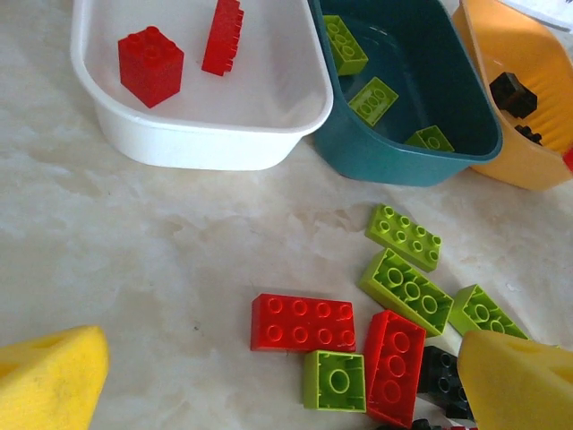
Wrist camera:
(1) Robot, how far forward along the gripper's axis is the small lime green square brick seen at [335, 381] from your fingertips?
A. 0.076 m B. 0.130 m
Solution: A.
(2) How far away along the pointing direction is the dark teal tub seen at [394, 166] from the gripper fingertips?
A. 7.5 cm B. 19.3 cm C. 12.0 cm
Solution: B.
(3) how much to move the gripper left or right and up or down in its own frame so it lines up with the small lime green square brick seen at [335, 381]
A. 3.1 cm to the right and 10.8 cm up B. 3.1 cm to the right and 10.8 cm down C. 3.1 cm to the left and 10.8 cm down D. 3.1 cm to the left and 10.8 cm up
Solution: B.
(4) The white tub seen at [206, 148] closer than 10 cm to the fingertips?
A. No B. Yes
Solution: A.
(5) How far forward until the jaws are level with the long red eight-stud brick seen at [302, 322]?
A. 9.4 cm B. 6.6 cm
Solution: A.
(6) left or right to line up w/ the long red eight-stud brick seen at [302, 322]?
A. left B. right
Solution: B.
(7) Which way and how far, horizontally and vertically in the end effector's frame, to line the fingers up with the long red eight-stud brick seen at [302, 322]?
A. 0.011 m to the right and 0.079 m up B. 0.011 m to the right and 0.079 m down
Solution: B.
